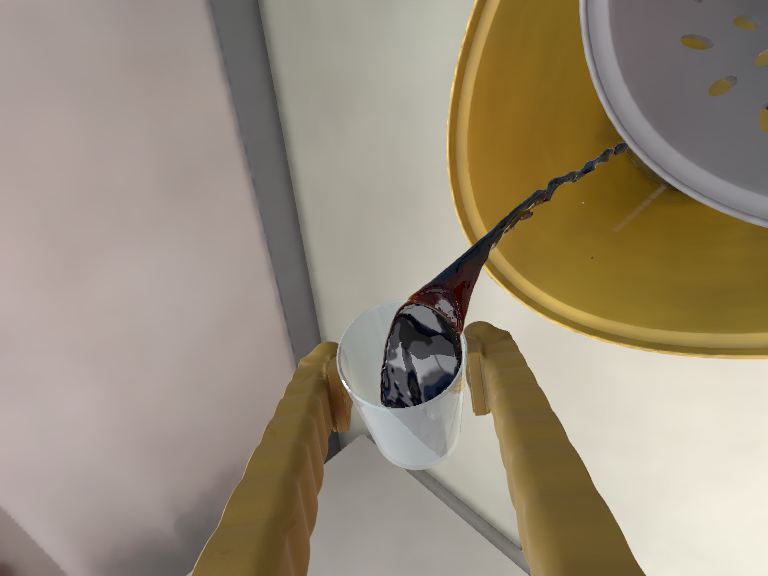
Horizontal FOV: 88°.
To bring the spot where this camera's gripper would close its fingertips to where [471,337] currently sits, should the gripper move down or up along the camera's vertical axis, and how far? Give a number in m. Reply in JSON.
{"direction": "up", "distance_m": 0.020}

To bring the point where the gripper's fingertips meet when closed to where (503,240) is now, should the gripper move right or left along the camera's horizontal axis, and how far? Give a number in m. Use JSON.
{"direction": "right", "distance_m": 0.083}

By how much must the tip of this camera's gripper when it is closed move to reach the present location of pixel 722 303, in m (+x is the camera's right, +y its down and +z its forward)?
(0.201, -0.036, 0.023)

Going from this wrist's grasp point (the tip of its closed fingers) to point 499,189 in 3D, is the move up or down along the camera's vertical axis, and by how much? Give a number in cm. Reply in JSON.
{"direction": "up", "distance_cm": 12.7}

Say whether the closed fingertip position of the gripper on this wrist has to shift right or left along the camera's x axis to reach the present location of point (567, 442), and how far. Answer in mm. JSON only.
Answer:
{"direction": "right", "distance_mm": 38}

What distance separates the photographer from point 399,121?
26.28 inches

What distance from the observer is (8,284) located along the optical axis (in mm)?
692

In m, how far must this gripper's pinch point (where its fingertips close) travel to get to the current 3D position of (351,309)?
0.815

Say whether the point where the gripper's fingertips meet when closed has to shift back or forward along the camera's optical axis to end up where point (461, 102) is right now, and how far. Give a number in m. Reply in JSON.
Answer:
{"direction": "forward", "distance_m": 0.055}

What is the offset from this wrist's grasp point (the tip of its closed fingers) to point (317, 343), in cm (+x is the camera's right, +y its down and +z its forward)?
(-22.0, 12.7, 101.5)

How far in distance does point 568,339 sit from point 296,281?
734 millimetres

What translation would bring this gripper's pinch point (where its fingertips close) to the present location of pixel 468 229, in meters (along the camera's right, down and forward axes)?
(0.055, -0.093, 0.091)

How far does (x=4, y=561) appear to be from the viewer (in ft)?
2.733

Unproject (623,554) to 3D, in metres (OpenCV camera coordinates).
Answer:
(0.044, 0.049, 0.073)

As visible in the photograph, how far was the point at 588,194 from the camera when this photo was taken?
0.388 m

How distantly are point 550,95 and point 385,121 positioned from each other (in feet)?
1.299

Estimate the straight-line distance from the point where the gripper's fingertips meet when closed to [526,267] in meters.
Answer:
0.146

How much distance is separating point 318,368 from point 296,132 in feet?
2.660

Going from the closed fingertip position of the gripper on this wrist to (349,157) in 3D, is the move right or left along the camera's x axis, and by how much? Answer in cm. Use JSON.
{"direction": "left", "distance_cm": 8.2}

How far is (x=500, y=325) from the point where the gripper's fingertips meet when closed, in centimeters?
49.5
